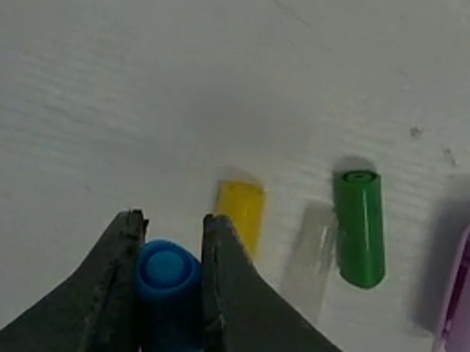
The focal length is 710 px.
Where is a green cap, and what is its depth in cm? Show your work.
Position in the image: (356, 187)
Edge pixels: (356, 169), (363, 287)
Size in pixels = √((363 − 356)² + (287 − 169)²) = 118 px
True size ≈ 3.2 cm
Depth = focal length × true size ÷ size in pixels = 710 × 3.2 ÷ 118 = 19.3 cm
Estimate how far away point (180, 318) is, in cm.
12.2
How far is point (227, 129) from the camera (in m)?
0.191
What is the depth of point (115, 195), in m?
0.196
